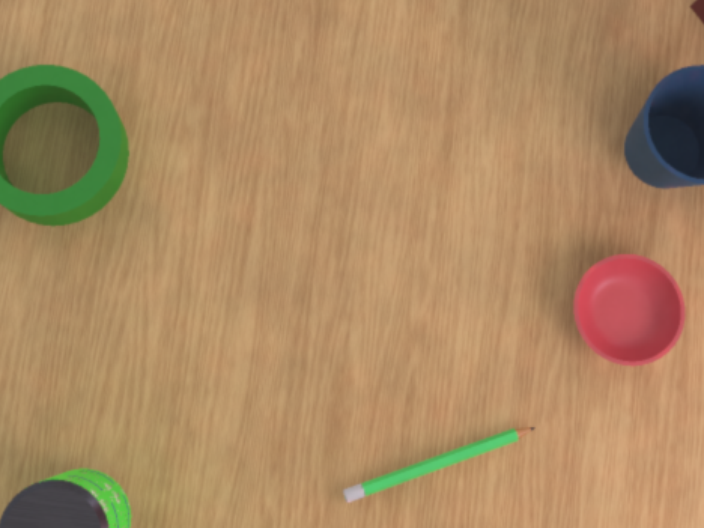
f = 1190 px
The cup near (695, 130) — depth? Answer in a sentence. I'd say 86.5 centimeters.
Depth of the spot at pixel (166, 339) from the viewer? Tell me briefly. Approximately 82.9 centimeters.
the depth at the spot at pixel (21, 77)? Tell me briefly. Roughly 79.4 centimeters.
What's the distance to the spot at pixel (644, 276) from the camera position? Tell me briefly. Looks like 84.8 centimeters.
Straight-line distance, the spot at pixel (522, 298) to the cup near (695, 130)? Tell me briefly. Estimated: 17.5 centimeters.
